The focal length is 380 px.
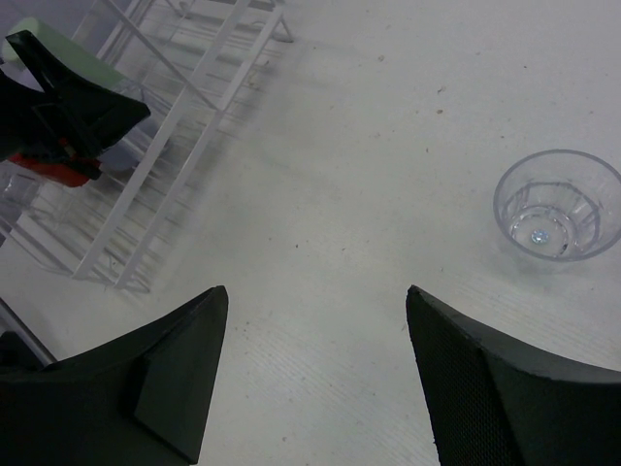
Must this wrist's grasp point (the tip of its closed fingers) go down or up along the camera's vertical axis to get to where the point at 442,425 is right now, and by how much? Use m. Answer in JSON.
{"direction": "down", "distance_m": 0.033}

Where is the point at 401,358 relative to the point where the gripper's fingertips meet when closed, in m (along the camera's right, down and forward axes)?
(0.077, 0.091, 0.199)

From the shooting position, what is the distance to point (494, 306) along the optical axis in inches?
13.10

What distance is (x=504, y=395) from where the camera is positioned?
6.9 cm

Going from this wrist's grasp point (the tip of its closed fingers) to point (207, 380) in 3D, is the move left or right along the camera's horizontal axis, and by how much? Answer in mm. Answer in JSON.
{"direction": "left", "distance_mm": 34}

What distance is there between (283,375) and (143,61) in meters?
0.541

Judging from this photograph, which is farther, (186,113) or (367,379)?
(186,113)

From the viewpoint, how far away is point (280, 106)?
484 mm

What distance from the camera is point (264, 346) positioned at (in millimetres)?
400

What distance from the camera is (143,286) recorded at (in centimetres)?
48.2

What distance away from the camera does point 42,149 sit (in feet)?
1.072

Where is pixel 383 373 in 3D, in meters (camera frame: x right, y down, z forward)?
(0.060, 0.123, 0.350)

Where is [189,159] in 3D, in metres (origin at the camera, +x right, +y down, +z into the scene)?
(-0.149, -0.092, 0.442)

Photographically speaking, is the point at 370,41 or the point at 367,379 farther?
the point at 370,41

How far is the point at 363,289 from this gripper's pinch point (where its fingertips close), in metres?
0.236

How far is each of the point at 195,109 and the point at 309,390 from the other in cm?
40.7

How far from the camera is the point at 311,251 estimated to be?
16.17 inches

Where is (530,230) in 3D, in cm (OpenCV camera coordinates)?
(18.9, -0.8, 33.8)

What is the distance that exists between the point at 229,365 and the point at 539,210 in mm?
342

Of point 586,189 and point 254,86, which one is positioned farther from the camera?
point 254,86

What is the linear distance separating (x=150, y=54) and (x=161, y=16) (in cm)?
7.4

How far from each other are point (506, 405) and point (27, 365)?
24.05 inches

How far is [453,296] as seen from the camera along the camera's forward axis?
1.138 ft

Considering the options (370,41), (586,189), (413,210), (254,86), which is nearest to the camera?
(586,189)

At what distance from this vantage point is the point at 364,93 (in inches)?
17.45

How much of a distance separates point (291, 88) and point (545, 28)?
0.938 ft

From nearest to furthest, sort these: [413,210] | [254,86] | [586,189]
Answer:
[586,189], [413,210], [254,86]
